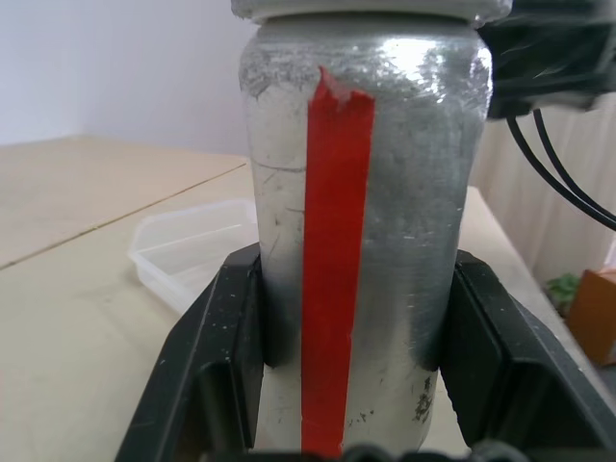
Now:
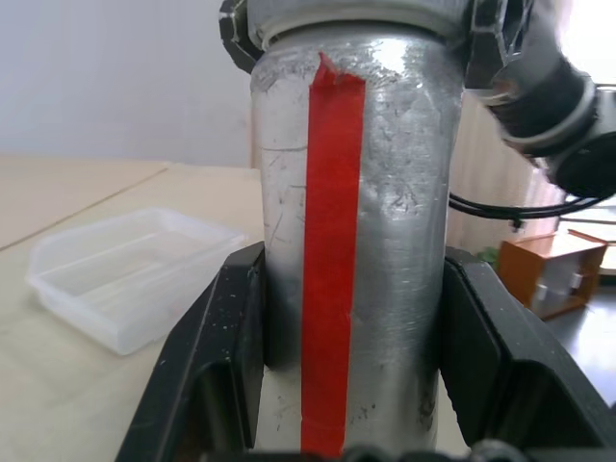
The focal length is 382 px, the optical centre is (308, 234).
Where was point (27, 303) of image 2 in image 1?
[126, 277]
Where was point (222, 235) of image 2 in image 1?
hidden
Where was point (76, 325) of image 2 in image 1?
[167, 302]
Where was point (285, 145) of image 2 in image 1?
moved
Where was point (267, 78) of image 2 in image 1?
on the gripper
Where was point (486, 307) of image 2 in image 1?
on the gripper
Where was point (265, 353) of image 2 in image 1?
on the gripper
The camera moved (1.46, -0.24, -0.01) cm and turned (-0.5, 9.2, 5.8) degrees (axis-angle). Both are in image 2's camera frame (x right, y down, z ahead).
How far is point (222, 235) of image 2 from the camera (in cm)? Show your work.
Same point in image 1: hidden, so can't triangulate
Depth by eye ≈ 30.5 cm
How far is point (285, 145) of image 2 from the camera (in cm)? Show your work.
Same point in image 1: it moved, so can't triangulate
Depth by eye ≈ 7.1 cm
